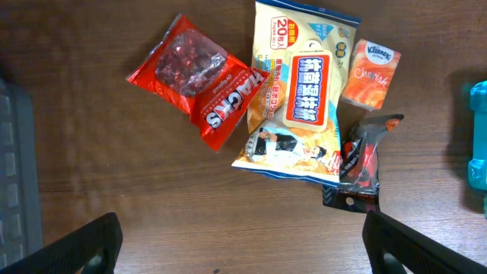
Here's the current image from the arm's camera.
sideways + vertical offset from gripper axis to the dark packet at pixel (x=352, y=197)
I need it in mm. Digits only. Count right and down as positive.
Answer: 141, 137
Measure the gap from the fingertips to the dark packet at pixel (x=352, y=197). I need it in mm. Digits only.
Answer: 268
